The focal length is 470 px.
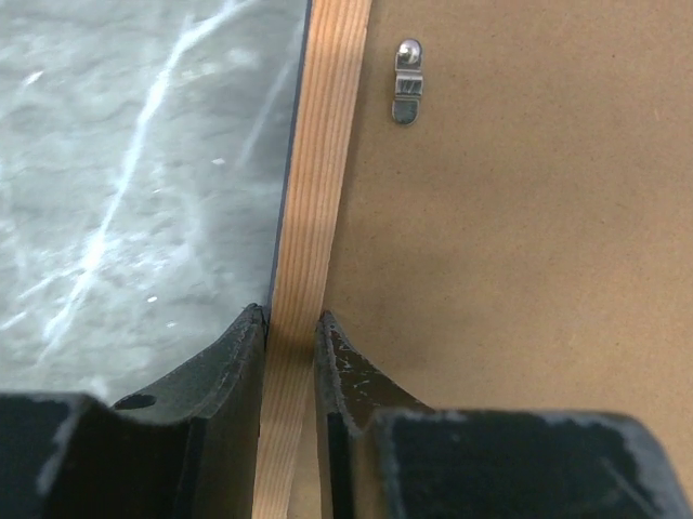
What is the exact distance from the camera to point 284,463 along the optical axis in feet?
0.535

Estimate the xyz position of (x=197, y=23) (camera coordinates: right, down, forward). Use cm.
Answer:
(-4.2, -6.6, 12.8)

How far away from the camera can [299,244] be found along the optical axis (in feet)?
0.459

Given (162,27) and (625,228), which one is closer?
(162,27)

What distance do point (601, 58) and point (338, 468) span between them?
0.144 m

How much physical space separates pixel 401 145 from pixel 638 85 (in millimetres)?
74

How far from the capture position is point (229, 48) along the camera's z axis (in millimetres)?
131

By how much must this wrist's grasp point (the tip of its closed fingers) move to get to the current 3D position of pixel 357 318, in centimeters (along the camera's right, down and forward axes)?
(2.1, 0.1, 0.9)

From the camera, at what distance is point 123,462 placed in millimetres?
40

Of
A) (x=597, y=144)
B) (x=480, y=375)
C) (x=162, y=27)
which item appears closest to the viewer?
(x=162, y=27)

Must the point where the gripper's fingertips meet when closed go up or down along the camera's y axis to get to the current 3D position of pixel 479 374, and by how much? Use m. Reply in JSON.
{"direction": "down", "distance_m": 0.023}

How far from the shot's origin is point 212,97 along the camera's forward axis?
134 millimetres

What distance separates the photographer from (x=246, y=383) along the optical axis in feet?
0.282

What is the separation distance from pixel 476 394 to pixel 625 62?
11.7cm

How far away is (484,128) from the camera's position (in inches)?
5.63

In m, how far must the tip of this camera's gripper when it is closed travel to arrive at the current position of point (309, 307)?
0.007

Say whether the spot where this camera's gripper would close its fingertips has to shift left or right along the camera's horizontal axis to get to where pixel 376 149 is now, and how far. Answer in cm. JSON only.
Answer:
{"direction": "right", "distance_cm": 2.6}

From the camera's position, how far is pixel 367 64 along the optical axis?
13.4 cm

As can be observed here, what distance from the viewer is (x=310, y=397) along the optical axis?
0.163m

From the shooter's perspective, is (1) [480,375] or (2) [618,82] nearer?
(2) [618,82]

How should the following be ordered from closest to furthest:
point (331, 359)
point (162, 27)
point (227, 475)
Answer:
point (227, 475)
point (331, 359)
point (162, 27)

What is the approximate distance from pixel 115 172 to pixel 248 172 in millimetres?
40

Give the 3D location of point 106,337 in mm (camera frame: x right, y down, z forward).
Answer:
(-80, 26, 150)

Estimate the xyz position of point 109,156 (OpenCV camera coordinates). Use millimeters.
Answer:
(-70, -31, 134)

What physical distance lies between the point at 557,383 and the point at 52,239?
7.07 inches

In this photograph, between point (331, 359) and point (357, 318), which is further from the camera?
point (357, 318)
